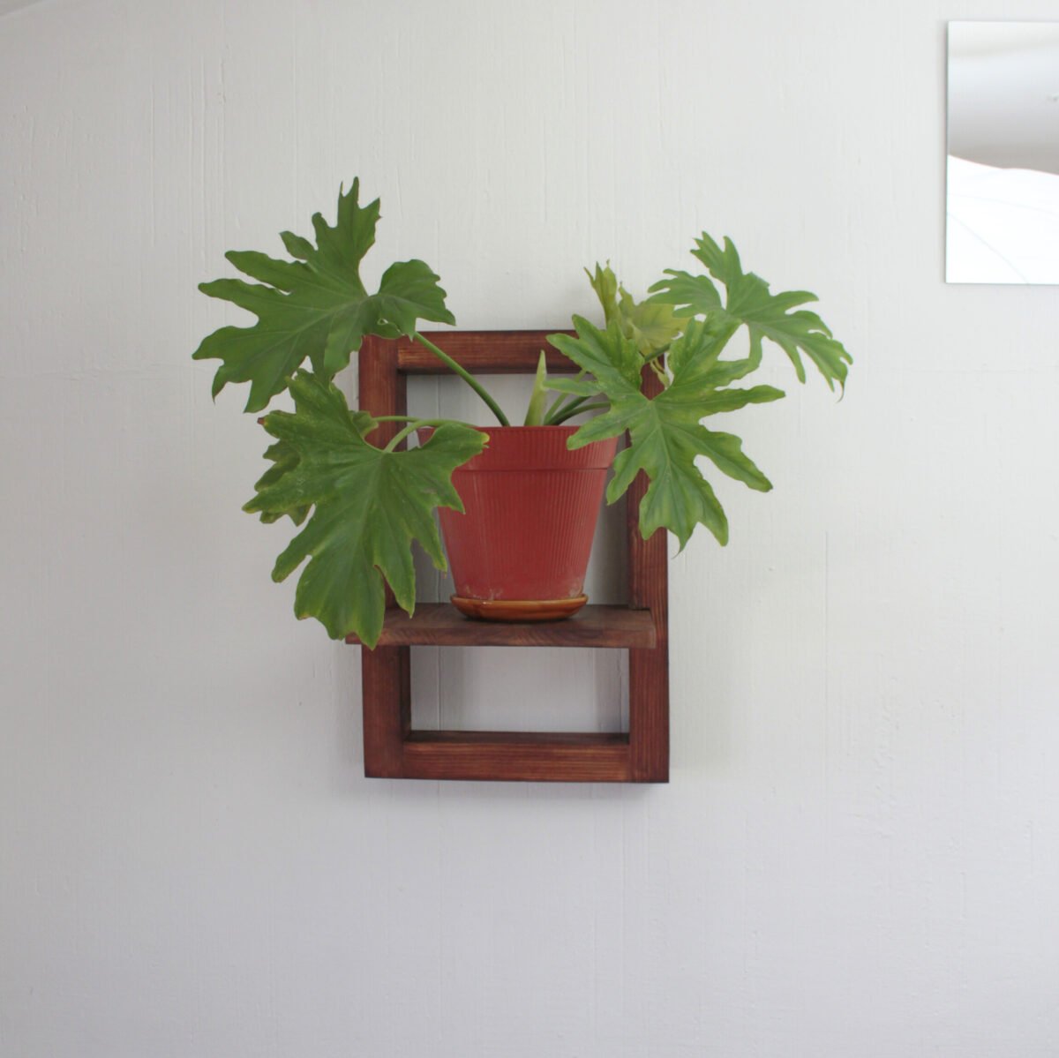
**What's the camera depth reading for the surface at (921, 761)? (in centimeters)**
114.0cm

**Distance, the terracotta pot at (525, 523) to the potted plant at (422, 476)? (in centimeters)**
13.3cm

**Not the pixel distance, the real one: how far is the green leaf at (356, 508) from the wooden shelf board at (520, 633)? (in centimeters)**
17.3cm

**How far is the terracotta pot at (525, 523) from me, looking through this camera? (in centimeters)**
100.9cm

